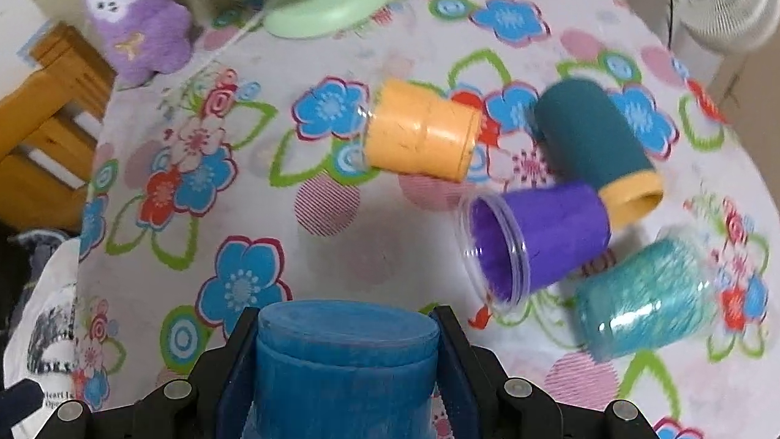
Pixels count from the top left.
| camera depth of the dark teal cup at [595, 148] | 0.204 m |
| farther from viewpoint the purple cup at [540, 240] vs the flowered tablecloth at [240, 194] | the flowered tablecloth |
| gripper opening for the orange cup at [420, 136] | 0.072 m |
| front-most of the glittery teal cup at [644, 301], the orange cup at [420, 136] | the glittery teal cup |
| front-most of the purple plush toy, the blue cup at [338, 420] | the blue cup |
